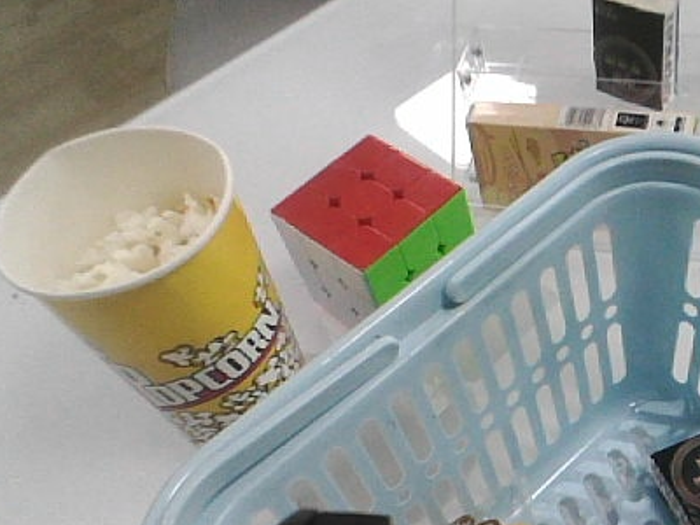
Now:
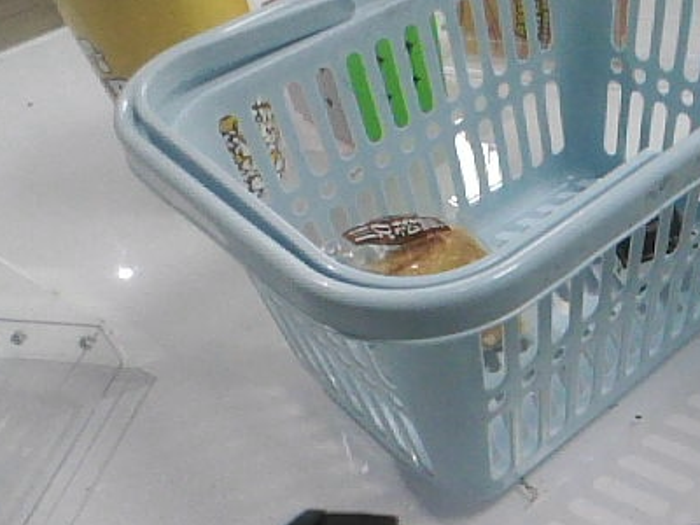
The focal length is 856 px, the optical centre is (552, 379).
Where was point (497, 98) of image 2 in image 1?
[556, 363]
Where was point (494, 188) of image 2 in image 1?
[551, 440]
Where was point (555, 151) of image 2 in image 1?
[617, 380]
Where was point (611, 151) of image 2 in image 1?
[681, 379]
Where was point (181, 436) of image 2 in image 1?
out of view
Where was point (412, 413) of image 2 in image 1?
out of view
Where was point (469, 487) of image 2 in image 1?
out of view
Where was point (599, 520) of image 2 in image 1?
out of view
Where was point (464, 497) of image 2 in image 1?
out of view
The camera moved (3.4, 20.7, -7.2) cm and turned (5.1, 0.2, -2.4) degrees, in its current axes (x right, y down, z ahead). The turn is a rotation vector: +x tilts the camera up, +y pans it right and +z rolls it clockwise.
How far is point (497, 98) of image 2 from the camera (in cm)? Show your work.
In image 1: (556, 363)
Lens distortion: small
Corrected for the turn = (556, 363) rotated by (-5.1, -0.2, 2.4) degrees = (552, 439)
Shift in y = 439 − 98 = 341 px
Pixels from centre = 439 − 379 = 60 px
Depth = (focal length × move down − pixels from centre × move ahead) / shift = (856 × 20.7 − 60 × (-7.2)) / 341 = (17719.2 − (-432)) / 341 = 18151.2 / 341 = 53.2 cm
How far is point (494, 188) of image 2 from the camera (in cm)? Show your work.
In image 1: (551, 440)
Lens distortion: small
Corrected for the turn = (551, 440) rotated by (-5.1, -0.2, 2.4) degrees = (544, 517)
Shift in y = 517 − 188 = 329 px
Pixels from centre = 517 − 379 = 138 px
Depth = (focal length × move down − pixels from centre × move ahead) / shift = (856 × 20.7 − 138 × (-7.2)) / 329 = (17719.2 − (-993.6)) / 329 = 18712.8 / 329 = 56.9 cm
